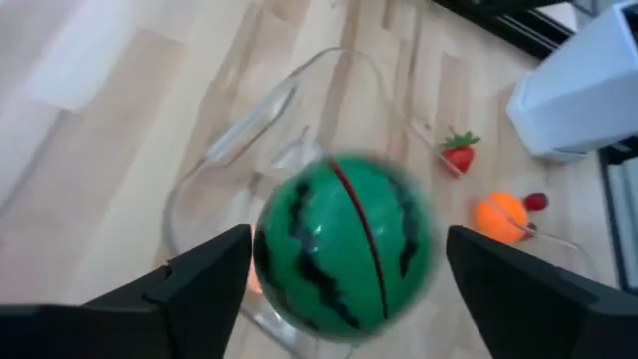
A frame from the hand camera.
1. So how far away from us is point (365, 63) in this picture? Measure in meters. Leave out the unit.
0.358
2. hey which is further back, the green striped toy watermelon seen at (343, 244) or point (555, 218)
point (555, 218)
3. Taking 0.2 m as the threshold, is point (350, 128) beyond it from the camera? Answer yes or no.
Yes.
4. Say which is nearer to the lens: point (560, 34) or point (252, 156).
point (252, 156)
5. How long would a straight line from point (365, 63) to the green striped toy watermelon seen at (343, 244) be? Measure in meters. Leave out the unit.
0.310
